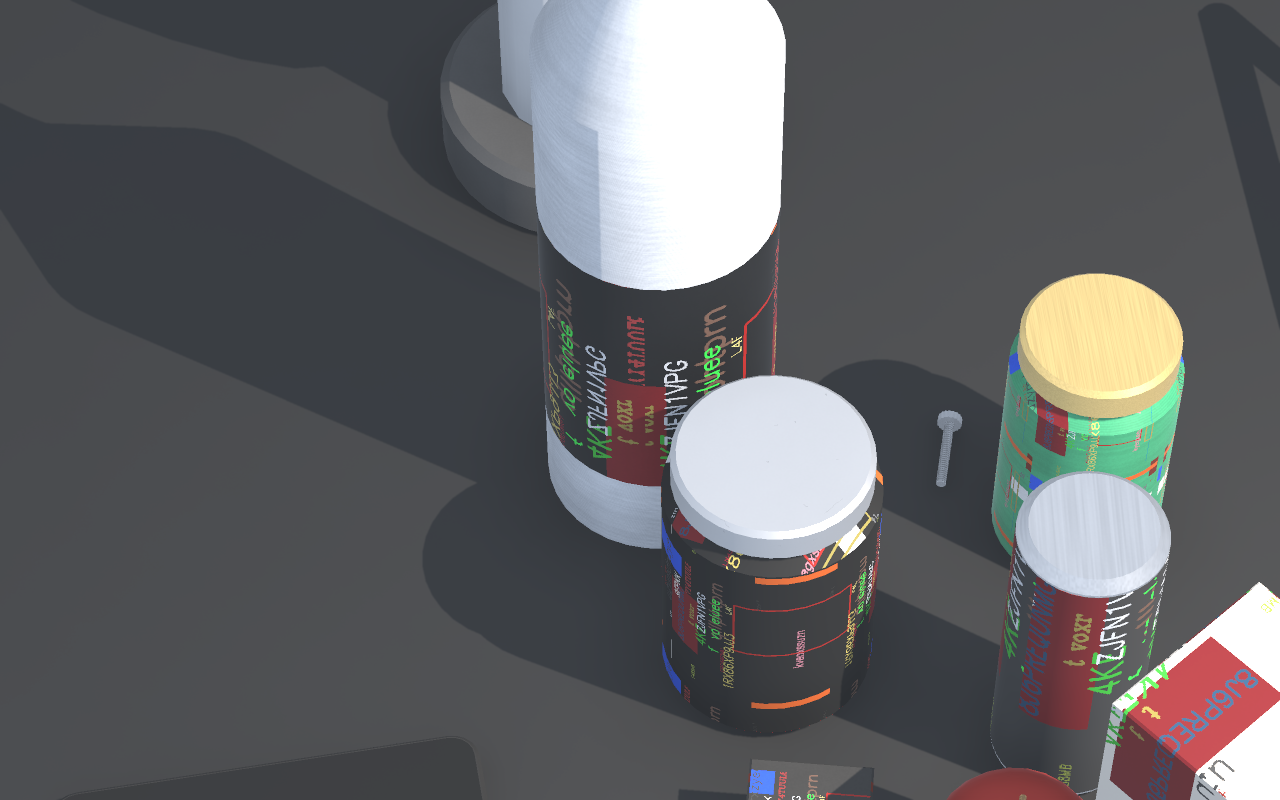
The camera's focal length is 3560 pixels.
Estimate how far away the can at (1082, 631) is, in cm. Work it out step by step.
True size ≈ 5.2 cm
Opposite edges: (1004, 617), (1152, 644)
Size in pixels = √((1152 − 1004)² + (644 − 617)²) = 150 px
Distance from the camera = focal length × true size / size in pixels = 3560 × 5.2 / 150 = 123.4 cm
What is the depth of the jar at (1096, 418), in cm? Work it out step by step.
True size ≈ 6.3 cm
Opposite edges: (1003, 408), (1175, 428)
Size in pixels = √((1175 − 1003)² + (428 − 408)²) = 173 px
Distance from the camera = focal length × true size / size in pixels = 3560 × 6.3 / 173 = 129.6 cm
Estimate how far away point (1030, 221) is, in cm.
147.7
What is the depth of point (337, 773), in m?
1.30
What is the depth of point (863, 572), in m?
1.26
